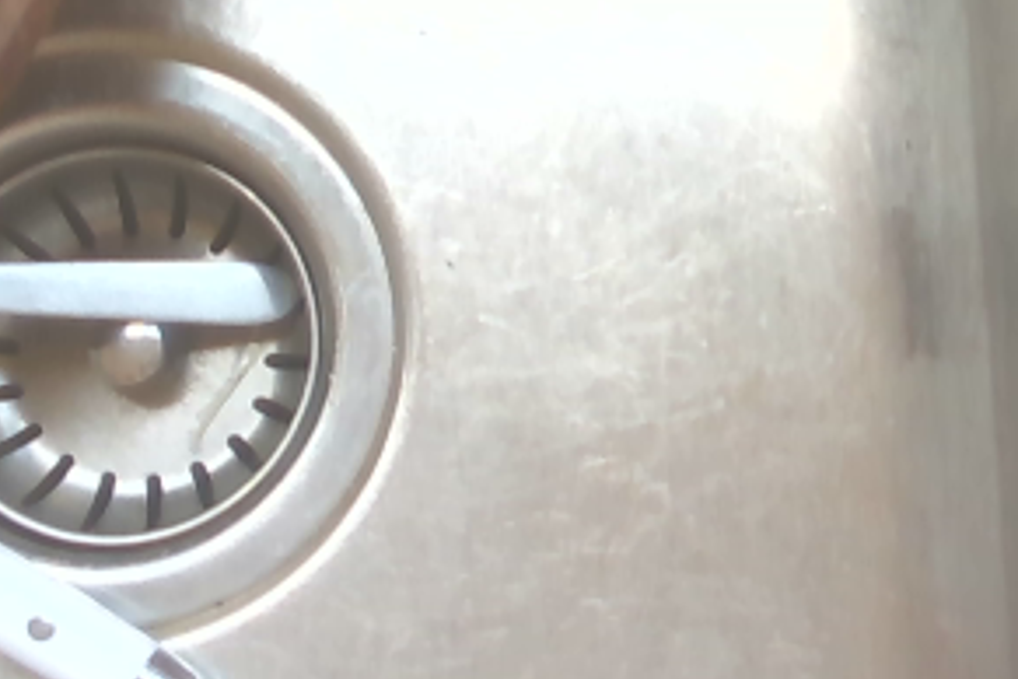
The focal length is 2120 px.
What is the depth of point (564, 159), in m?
0.41
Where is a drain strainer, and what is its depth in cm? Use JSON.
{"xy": [99, 435], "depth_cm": 41.0}
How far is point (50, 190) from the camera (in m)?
0.41
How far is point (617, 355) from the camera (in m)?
0.41
